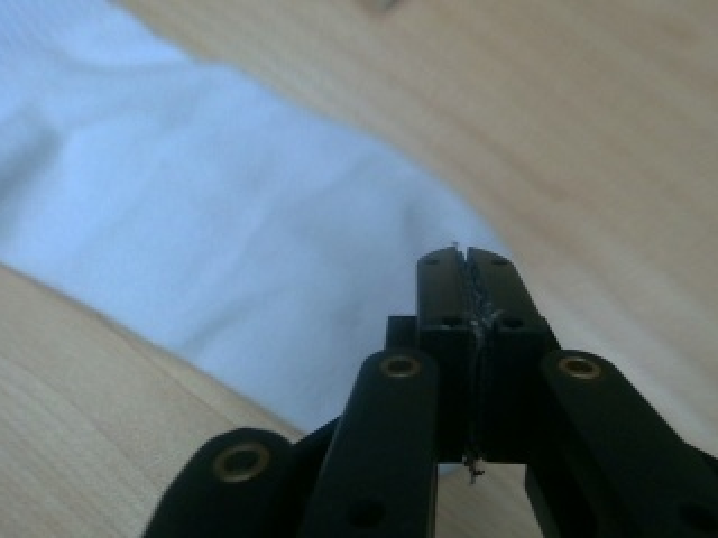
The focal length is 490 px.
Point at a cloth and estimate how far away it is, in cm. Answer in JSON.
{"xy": [205, 209], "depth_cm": 14.3}
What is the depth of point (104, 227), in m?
0.137
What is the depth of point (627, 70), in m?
0.186
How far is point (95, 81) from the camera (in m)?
0.148
